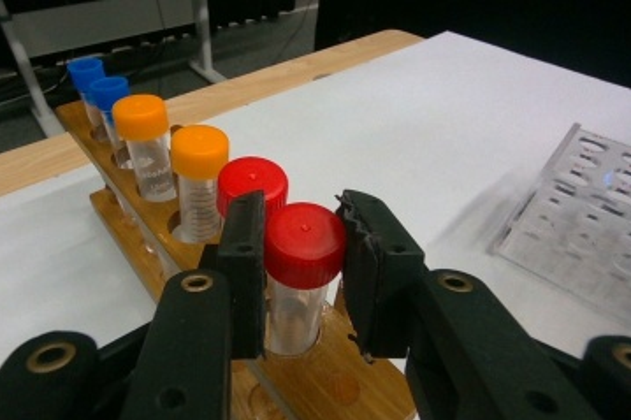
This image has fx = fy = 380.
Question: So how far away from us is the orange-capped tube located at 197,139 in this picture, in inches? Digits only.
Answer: 5.4

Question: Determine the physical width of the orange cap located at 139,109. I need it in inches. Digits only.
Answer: 0.8

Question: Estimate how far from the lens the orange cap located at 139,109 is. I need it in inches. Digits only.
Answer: 5.9

